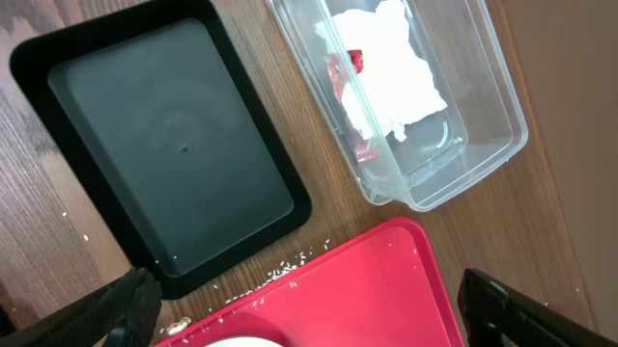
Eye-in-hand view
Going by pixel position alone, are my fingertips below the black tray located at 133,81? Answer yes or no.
Yes
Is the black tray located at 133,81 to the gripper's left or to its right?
left
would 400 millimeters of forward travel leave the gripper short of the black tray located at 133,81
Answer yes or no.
No
